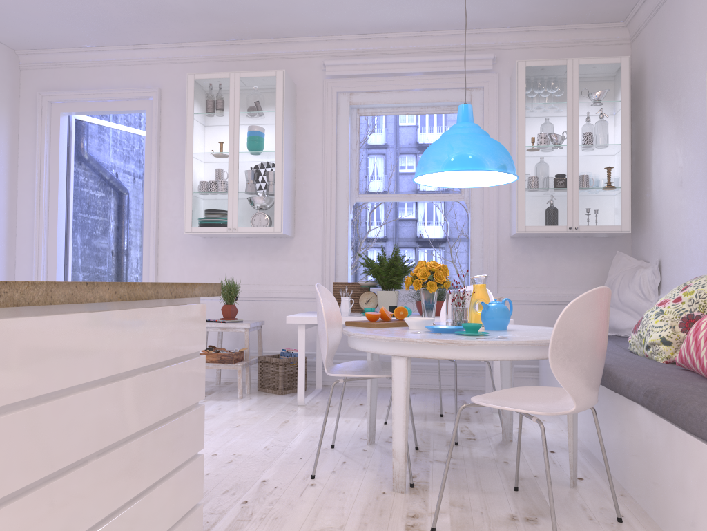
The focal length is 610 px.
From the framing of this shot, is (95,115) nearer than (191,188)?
No

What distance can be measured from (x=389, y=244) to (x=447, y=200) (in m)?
3.30

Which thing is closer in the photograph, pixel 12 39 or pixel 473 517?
pixel 473 517

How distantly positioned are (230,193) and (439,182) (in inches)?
78.8

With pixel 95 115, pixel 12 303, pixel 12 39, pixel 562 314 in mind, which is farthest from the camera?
pixel 95 115

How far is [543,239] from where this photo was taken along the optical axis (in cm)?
495

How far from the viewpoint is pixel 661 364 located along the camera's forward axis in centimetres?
282

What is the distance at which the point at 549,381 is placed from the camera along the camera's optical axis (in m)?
4.30

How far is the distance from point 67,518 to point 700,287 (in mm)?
2838

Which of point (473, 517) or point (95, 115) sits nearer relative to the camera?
point (473, 517)

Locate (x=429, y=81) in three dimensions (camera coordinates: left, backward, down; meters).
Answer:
(-0.63, -5.11, -1.54)

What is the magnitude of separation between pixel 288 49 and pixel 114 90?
1611mm

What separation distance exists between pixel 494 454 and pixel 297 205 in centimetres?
288

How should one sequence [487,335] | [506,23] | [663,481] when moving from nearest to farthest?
[663,481], [487,335], [506,23]

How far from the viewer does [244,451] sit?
121 inches

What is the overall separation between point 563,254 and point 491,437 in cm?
206

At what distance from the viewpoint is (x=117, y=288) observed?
55.3 inches

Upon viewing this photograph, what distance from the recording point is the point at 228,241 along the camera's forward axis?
5312 millimetres

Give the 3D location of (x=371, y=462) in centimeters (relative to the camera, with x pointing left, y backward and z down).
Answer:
(-8, -290, 93)

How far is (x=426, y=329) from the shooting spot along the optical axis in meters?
2.90

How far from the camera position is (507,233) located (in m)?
4.99

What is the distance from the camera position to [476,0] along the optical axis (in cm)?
450

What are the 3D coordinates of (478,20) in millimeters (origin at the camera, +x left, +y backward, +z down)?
(-990, -4839, -1935)
